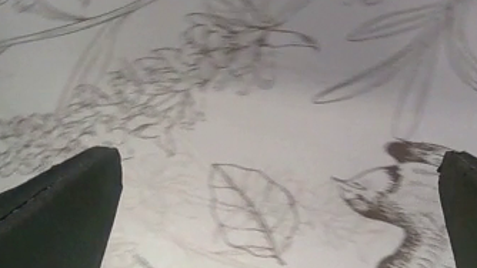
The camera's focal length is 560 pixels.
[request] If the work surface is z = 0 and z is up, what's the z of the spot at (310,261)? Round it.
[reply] 0 in
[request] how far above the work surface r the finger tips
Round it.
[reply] 3 in
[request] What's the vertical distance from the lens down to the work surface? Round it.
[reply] 9 in
